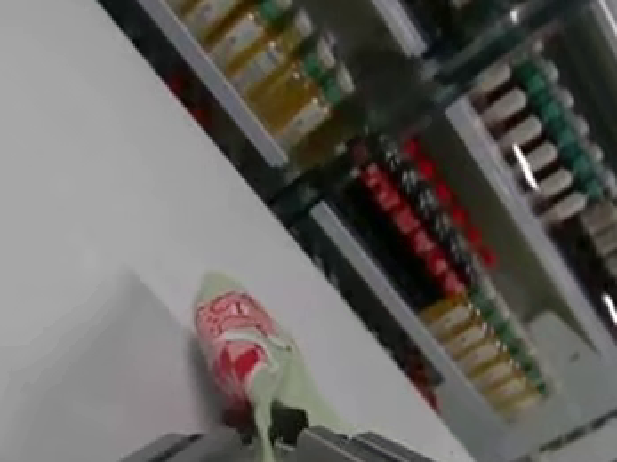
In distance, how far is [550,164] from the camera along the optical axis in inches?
56.13

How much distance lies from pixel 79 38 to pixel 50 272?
0.238 metres

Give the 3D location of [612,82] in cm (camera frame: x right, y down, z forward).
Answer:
(68.6, -33.5, 147.5)

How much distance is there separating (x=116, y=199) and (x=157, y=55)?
114.7 centimetres

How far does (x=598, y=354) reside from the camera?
1678mm

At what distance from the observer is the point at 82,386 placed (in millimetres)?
217

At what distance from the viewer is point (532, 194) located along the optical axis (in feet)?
4.746

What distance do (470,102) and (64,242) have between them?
3.991ft

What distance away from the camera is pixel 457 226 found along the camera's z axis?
4.743ft

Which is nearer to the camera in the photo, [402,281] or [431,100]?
[431,100]

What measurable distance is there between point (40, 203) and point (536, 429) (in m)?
1.630

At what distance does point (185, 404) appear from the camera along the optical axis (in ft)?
0.890

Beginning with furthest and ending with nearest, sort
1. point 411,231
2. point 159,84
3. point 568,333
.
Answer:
point 568,333, point 411,231, point 159,84

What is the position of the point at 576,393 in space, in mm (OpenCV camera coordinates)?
(706, 435, 1636)

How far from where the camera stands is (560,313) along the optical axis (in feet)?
6.198

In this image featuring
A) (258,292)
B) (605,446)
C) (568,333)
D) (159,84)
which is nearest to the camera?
(258,292)

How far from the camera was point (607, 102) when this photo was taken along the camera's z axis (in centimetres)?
156.9

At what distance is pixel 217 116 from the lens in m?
1.433

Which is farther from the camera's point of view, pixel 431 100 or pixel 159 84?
pixel 431 100

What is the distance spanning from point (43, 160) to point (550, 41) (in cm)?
146.3

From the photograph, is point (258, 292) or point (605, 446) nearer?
point (258, 292)

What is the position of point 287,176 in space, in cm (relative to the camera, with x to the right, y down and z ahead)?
(-4.9, -11.3, 125.6)

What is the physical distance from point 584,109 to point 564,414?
78.5cm
